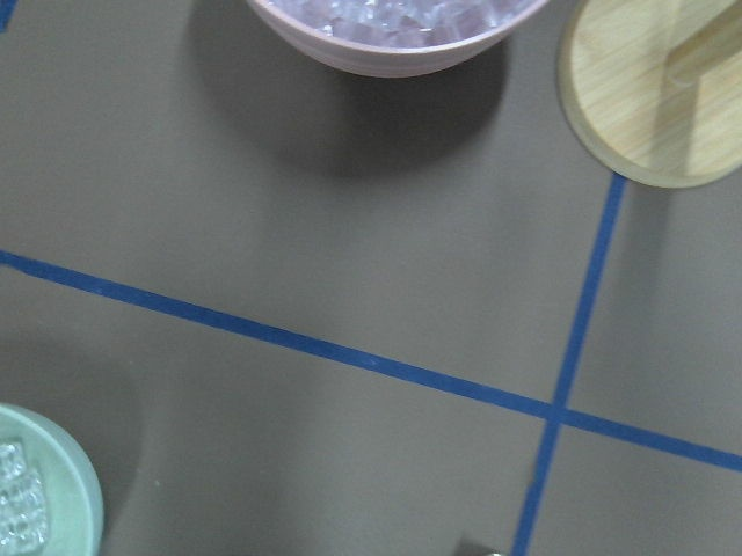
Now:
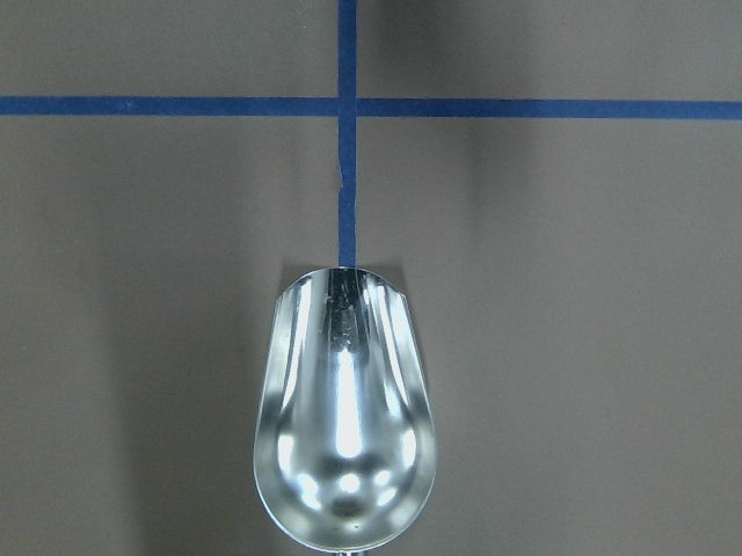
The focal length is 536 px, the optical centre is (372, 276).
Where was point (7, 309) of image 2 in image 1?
[196, 514]
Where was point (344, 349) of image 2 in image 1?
out of view
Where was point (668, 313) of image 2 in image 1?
out of view
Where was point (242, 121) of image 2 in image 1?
[464, 401]
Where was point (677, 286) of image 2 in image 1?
out of view
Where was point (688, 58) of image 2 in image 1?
out of view
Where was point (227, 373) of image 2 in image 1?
out of view
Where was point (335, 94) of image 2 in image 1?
[548, 399]
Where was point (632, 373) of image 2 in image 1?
out of view
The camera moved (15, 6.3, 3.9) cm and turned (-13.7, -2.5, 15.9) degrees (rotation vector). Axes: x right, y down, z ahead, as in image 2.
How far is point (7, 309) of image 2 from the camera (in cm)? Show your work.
In image 1: (196, 514)
Lens distortion: small
With the camera's turn undone = (196, 514) rotated by (13.7, 2.5, -15.9) degrees = (283, 404)
Shift in x = 283 - 7 = 276 px
Pixels from centre = 283 - 372 = -89 px
Depth = (focal length * move right - pixels from centre * move ahead) / shift = (536 * 15 - (-89) * 3.9) / 276 = (8040 - (-347.1)) / 276 = 8387.1 / 276 = 30.4 cm
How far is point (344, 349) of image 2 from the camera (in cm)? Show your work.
In image 1: out of view, so can't triangulate
Depth ~ 29.5 cm
